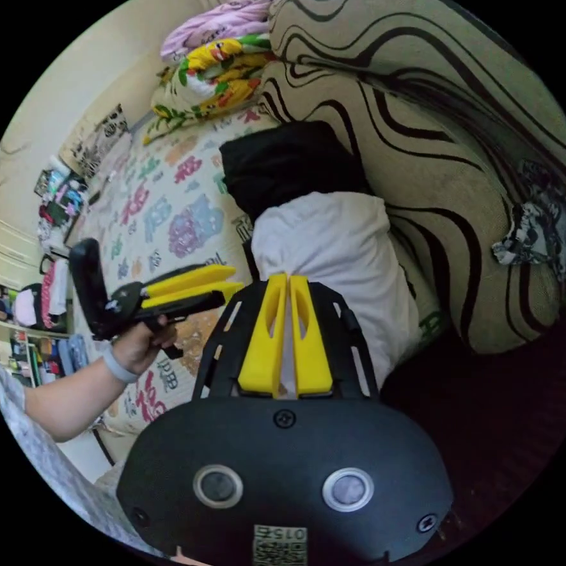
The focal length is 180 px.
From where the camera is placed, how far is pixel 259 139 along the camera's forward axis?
0.927ft

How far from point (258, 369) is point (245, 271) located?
0.999ft

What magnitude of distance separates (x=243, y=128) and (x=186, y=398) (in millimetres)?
801

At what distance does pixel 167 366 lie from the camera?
36.5 cm

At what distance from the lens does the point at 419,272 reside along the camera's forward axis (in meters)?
0.284

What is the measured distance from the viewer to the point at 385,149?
0.197 metres

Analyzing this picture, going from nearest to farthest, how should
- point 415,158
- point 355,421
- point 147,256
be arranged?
point 355,421
point 415,158
point 147,256

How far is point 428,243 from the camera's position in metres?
0.229

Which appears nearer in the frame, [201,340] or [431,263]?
[431,263]

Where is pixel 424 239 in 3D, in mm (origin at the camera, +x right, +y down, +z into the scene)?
(231, -70, 232)

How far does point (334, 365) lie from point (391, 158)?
29.5 cm

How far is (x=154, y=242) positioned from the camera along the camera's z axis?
44.3 centimetres

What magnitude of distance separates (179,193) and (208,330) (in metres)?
0.422

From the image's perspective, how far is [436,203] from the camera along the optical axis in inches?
6.90

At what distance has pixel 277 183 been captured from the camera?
0.288m

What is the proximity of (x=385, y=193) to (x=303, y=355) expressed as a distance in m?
0.317

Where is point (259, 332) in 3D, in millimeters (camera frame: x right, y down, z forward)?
(-10, 22, 79)

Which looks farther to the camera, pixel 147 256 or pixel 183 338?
pixel 147 256

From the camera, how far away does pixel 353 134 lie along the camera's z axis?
234 millimetres

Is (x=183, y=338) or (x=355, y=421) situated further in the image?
(x=183, y=338)

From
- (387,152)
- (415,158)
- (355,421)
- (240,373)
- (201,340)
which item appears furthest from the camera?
(201,340)

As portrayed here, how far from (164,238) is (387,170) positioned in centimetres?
54.8

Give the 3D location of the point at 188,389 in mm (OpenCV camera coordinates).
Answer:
(-218, 244, 340)
